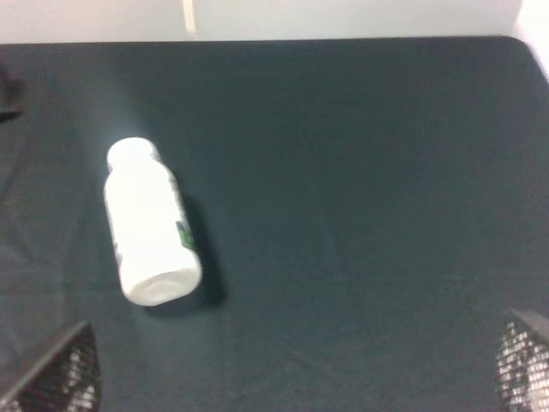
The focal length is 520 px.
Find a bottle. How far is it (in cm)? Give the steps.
Pixel: (147, 236)
Endpoints: (111, 230), (184, 209)
Size in the image = √((184 - 111)² + (230 - 209)²) = 76 px
True size ≈ 5.9 cm
Depth = focal length × true size / size in the image = 520 × 5.9 / 76 = 40.4 cm
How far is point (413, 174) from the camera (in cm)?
50.5
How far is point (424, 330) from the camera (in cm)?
39.6
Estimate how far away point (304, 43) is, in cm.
65.5
